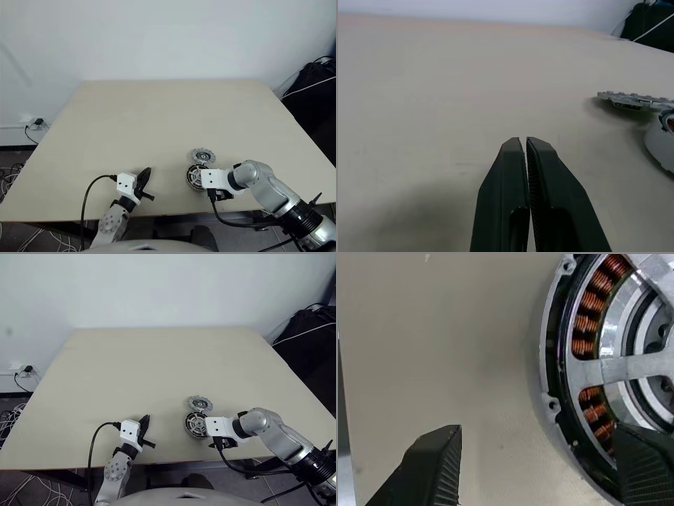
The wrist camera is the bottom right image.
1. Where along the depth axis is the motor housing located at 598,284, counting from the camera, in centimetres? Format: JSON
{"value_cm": 11.6}
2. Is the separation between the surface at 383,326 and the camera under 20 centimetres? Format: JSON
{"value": true}
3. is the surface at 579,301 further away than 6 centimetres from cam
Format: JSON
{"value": true}
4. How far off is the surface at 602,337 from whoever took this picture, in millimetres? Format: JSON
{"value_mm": 116}
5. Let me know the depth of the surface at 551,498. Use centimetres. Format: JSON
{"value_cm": 13.3}
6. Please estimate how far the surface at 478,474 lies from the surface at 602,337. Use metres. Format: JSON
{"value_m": 0.060}
